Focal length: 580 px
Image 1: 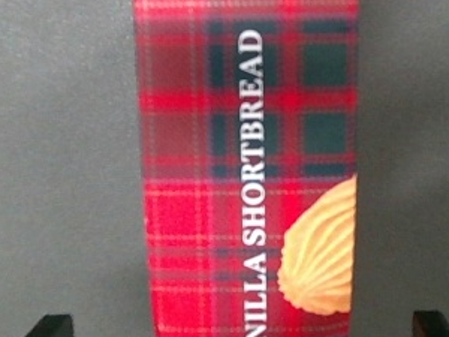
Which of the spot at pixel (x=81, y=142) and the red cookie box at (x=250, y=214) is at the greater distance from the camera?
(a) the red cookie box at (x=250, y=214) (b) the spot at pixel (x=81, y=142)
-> b
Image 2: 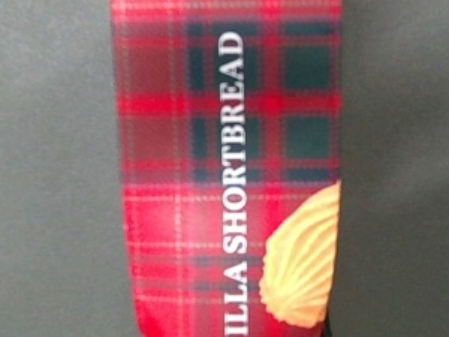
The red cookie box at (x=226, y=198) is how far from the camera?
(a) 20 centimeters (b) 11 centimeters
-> b
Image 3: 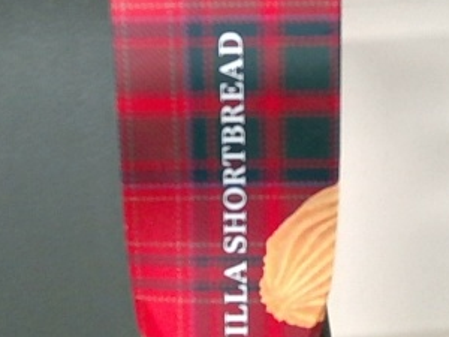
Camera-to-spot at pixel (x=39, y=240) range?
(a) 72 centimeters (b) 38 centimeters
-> b
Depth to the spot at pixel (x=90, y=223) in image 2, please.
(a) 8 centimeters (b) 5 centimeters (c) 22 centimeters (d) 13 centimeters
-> c
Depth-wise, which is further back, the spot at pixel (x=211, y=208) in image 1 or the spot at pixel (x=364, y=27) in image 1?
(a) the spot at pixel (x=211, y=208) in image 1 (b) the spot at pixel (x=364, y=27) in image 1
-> b
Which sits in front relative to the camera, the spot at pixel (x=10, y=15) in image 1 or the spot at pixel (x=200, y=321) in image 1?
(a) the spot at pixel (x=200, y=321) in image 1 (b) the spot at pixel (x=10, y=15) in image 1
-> a
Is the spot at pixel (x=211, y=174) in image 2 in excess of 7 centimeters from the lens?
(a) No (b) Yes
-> b
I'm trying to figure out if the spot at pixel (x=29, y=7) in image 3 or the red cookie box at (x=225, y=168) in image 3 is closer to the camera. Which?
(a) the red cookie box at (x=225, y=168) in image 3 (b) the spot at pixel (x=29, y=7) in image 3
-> a
